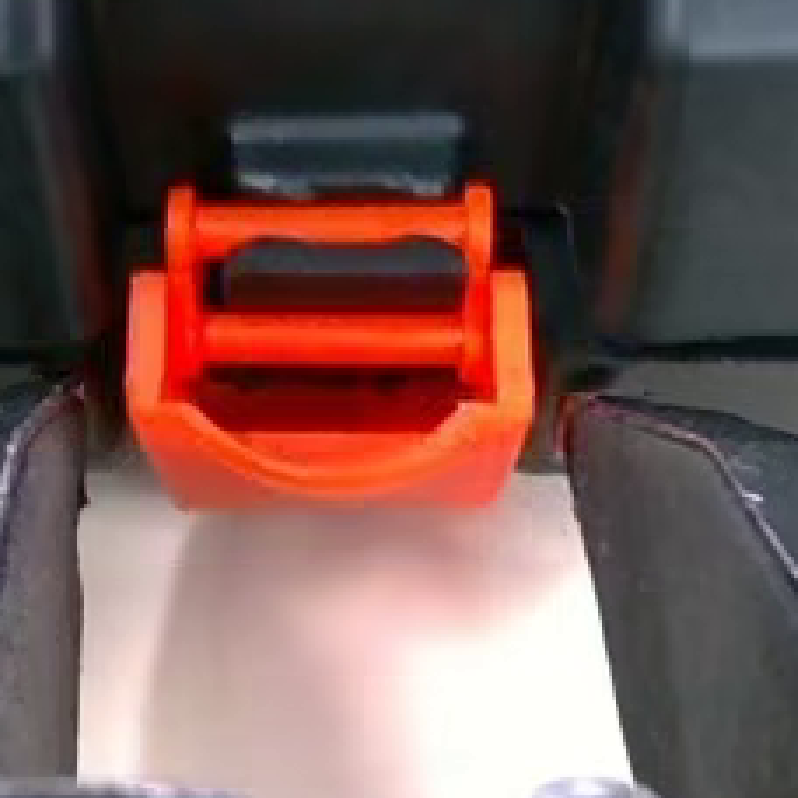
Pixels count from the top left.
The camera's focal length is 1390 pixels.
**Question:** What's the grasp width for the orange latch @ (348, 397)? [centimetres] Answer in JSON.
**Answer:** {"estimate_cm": 2.7}

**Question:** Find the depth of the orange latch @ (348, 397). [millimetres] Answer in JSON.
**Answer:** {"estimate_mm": 101}

